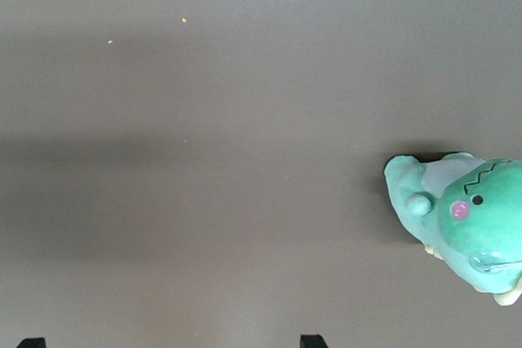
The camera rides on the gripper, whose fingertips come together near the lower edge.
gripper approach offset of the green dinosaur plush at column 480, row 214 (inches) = 8
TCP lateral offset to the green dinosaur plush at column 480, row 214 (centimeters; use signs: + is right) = 25
